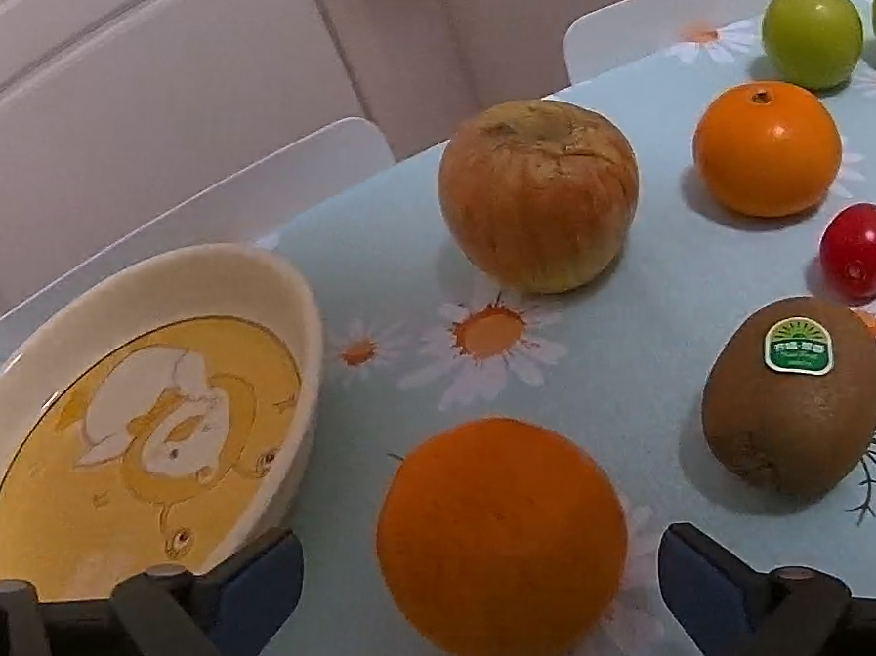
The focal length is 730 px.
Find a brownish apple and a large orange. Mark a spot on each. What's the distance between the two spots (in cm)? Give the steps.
Brownish apple: pixel (540, 196), depth ~ 22.4 cm
Large orange: pixel (503, 540), depth ~ 15.6 cm
Gap across the image ~ 9.3 cm
Depth gap = 22.4 - 15.6 = 6.8 cm
Distance = sqrt(gap across the image**2 + depth gap**2) = sqrt(9.3**2 + 6.8**2) = 11.5 cm
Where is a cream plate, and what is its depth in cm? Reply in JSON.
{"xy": [120, 421], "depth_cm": 28.4}
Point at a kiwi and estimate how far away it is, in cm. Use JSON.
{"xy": [794, 396], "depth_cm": 16.7}
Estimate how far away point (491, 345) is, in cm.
26.0
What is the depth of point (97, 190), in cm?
109.9
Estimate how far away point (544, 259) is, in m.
0.24
